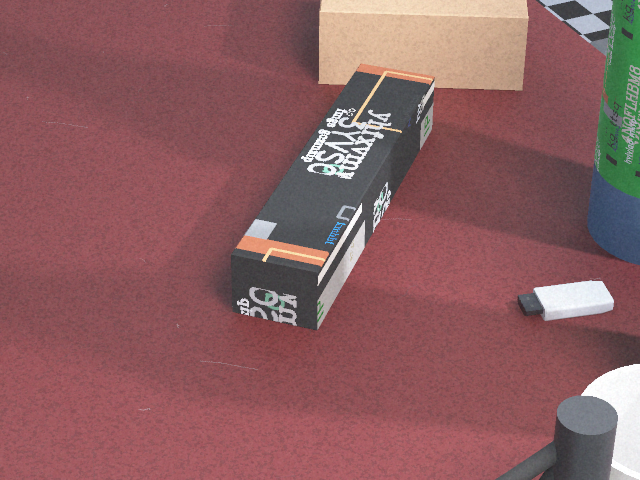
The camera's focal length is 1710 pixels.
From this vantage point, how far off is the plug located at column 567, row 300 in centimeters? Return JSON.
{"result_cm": 84.7}
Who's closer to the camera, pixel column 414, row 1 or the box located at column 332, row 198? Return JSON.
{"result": "box located at column 332, row 198"}
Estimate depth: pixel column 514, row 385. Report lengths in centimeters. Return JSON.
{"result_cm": 80.4}
